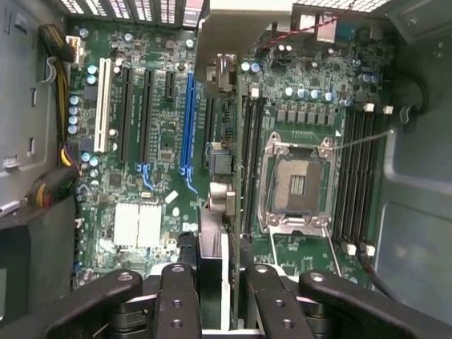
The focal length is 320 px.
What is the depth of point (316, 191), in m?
0.323
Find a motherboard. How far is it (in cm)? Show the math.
Location: (148, 129)
Endpoints: (78, 154), (380, 158)
Size in pixels = sqrt((380 - 78)^2 + (158 - 154)^2) = 302 px
Actual size ≈ 30.7 cm
Depth = focal length * actual size / size in pixels = 320 * 30.7 / 302 = 32.5 cm
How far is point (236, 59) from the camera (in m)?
0.118
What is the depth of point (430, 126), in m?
0.276
